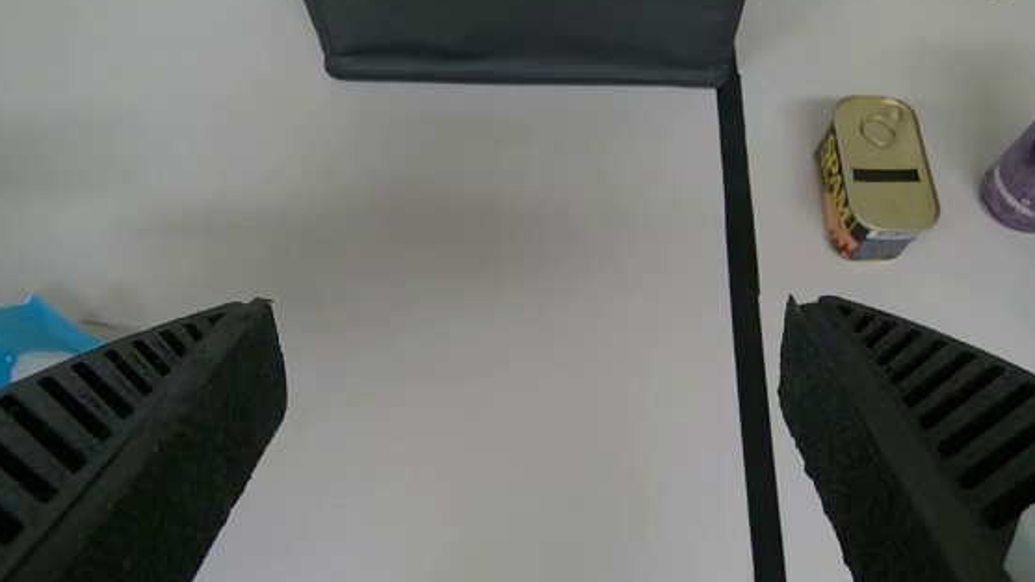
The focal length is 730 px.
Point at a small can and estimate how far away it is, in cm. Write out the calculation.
Pixel: (874, 170)
Edge pixels: (862, 97), (889, 256)
Span in pixels = sqrt((889 - 862)^2 + (256 - 97)^2) = 161 px
Actual span: about 10.9 cm
Depth = focal length * actual span / span in pixels = 730 * 10.9 / 161 = 49.4 cm
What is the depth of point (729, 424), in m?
0.43
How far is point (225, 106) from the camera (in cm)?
52.7
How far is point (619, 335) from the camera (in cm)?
45.7
